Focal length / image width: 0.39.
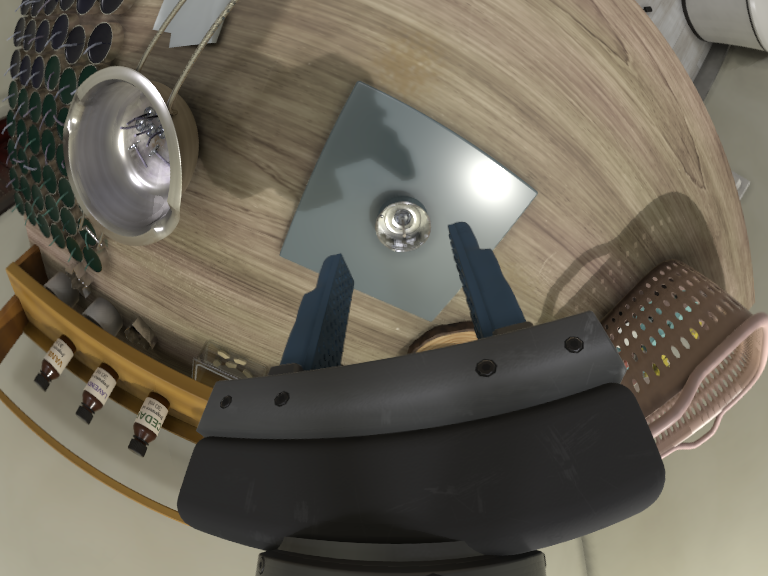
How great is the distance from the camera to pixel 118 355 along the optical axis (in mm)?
245

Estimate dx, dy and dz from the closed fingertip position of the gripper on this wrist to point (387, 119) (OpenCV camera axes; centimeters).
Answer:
(-0.5, -9.0, 1.7)

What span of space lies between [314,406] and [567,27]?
256 mm

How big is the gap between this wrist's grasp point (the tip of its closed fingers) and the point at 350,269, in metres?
0.096

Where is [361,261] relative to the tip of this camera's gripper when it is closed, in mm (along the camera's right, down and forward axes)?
(-25, -4, 84)

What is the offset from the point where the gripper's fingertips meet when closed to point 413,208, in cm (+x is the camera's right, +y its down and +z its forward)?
(1.4, -3.9, 5.4)

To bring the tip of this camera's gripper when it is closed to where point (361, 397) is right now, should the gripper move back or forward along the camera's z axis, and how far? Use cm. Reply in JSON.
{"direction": "back", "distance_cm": 8.9}

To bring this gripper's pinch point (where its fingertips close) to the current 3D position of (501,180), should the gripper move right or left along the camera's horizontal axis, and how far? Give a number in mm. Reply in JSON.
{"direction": "right", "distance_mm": 76}

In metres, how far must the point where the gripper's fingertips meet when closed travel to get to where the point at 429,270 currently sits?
0.092

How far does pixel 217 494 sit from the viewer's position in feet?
0.165

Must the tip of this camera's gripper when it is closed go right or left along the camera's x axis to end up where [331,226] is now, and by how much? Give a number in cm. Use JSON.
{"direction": "left", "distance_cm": 4.7}

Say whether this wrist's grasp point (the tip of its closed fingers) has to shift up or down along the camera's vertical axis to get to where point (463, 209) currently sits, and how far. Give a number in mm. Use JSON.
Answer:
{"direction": "up", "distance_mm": 40}

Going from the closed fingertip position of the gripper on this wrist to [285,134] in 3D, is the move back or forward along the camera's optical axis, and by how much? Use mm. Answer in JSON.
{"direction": "forward", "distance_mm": 30}

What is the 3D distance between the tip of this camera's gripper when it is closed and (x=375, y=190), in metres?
0.071

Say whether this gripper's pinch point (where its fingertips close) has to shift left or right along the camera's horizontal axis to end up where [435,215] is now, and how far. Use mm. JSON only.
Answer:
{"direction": "right", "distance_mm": 30}

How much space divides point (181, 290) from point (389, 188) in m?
0.245

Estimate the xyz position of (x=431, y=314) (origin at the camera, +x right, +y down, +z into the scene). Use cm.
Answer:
(4.3, 2.4, 27.0)

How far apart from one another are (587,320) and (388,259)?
0.606ft

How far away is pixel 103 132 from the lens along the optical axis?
0.145m

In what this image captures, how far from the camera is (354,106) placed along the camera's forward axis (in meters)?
0.166
